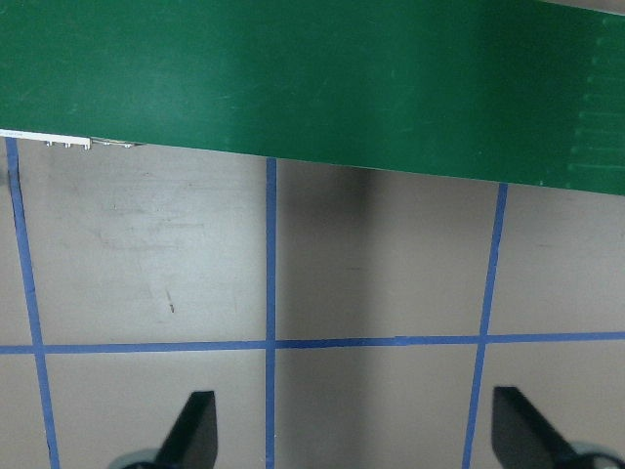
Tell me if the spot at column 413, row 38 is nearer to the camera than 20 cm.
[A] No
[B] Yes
A
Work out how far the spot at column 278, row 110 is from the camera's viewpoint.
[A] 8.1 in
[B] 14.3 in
B
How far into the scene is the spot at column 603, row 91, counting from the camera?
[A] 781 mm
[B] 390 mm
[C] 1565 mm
B
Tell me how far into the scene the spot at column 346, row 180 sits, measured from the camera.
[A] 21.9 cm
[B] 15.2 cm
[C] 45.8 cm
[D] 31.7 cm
C
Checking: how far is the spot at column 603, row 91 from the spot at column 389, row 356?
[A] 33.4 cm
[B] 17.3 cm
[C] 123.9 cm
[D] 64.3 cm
A
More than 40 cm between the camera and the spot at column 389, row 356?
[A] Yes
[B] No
A
